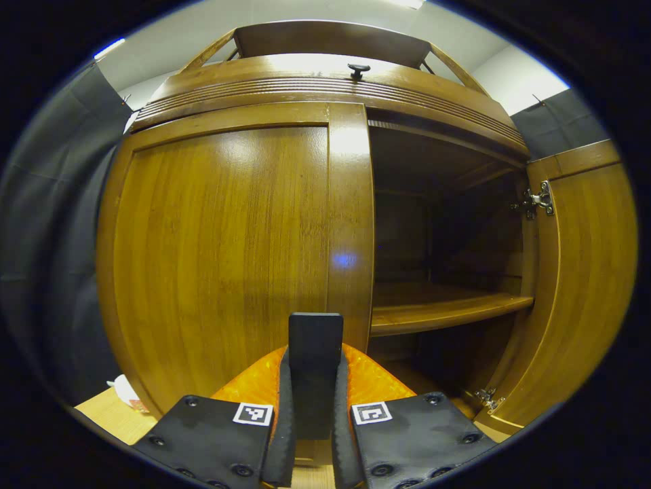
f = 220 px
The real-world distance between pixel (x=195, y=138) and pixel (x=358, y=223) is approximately 7.0 in.
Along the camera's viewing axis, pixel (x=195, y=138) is 6.2 in out.
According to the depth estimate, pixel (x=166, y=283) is 6.1 in from the camera.
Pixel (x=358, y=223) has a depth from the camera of 6.5 in.
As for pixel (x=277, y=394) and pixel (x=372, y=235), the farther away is pixel (x=372, y=235).
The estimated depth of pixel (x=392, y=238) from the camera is 22.3 in.
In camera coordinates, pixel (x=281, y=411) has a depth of 2.4 in.
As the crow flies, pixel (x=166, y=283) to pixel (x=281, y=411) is 6.3 in.
